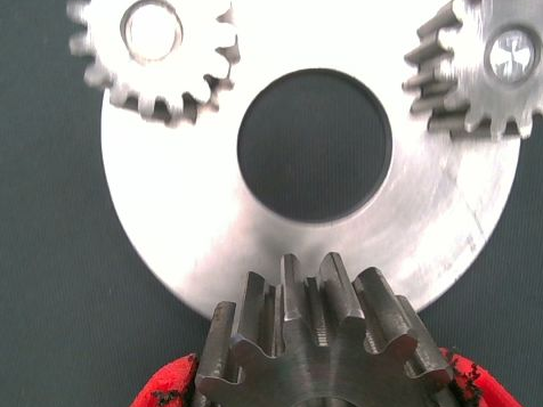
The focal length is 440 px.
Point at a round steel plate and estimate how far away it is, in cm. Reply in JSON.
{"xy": [191, 216], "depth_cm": 14.5}
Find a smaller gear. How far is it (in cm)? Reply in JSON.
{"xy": [157, 39], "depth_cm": 10.7}
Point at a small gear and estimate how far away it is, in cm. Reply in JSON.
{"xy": [497, 53], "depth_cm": 11.1}
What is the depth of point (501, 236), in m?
0.158
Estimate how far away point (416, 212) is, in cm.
14.9
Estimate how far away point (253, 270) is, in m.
0.151
